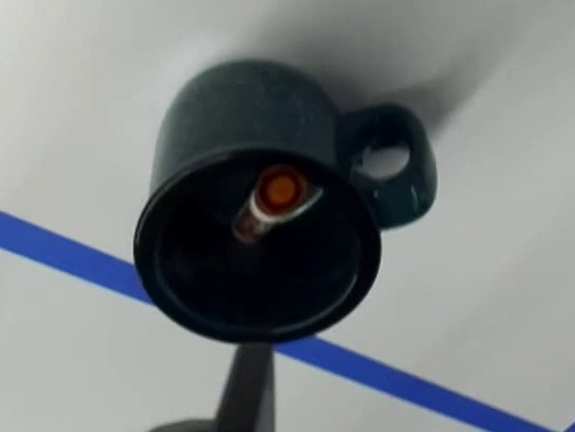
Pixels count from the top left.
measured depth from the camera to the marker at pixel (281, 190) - 0.294m
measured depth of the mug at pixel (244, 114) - 0.330m
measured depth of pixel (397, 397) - 0.527m
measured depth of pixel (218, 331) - 0.353m
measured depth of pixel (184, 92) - 0.376m
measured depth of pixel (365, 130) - 0.379m
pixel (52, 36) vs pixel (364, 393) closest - pixel (52, 36)
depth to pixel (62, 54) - 0.372m
